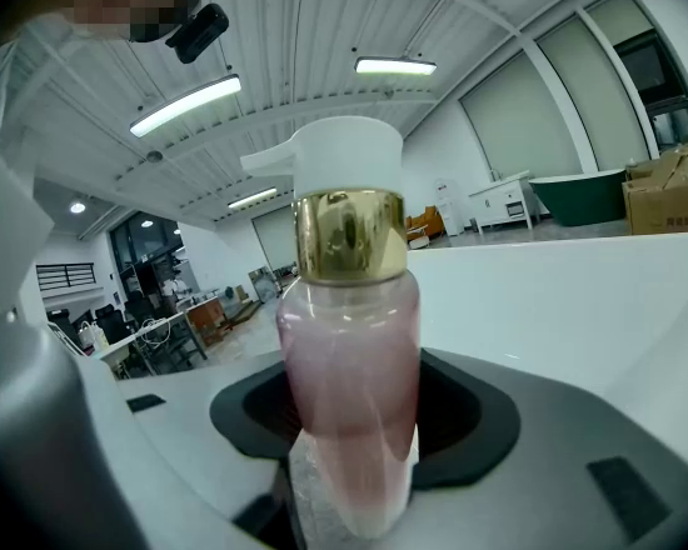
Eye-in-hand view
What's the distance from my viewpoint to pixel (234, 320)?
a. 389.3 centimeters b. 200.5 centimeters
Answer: a
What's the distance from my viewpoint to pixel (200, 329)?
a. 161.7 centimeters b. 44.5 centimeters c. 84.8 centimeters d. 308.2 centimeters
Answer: d
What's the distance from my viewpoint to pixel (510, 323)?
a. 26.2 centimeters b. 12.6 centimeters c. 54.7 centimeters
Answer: c
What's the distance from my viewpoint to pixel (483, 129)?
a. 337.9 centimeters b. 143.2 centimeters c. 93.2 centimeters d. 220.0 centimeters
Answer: d
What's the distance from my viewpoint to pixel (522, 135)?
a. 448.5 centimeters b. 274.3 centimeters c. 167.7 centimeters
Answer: c
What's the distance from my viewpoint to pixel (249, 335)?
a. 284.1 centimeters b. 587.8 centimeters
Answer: a
